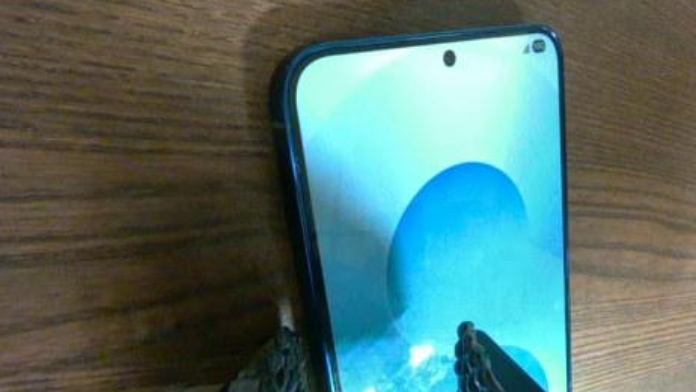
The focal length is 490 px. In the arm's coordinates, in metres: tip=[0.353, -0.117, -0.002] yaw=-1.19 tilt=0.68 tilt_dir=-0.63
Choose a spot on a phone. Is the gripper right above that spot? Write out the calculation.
Phone: pixel (418, 116)
Going straight down, the gripper lands at: (366, 348)
Offset right in the picture ≈ 0.011 m
Offset up in the picture ≈ 0.047 m
Picture right, in the arm's axes = (cos(yaw), sin(yaw)) = (cos(-1.19), sin(-1.19)) = (0.372, -0.928)
Picture up, in the arm's axes = (-sin(yaw), cos(yaw)) = (0.928, 0.372)
Move = offset right * picture right + offset up * picture up = 0.011 * (0.372, -0.928) + 0.047 * (0.928, 0.372) = (0.048, 0.007) m
Goal = tip + move = (0.353, -0.117) + (0.048, 0.007) = (0.401, -0.110) m
Length of the move = sqrt(0.048^2 + 0.007^2) = 0.049 m
Lined up (within 0.02 m)? 0.049 >= 0.02, so no
